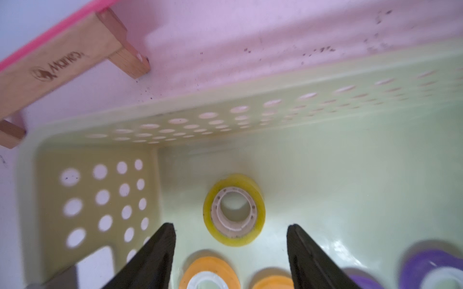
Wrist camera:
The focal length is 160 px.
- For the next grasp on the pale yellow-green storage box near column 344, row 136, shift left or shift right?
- right
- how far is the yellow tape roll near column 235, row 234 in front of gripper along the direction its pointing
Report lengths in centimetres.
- about 1.9cm
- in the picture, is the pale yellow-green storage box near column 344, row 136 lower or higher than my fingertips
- higher
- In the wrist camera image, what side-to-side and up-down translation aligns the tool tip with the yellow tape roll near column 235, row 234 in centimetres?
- right: 0.3cm and down: 2.8cm
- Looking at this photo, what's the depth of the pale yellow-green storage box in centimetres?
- about 13.0cm
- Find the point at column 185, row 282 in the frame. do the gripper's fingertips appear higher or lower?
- higher
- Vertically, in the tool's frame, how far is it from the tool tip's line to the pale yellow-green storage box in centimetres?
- up: 3.3cm
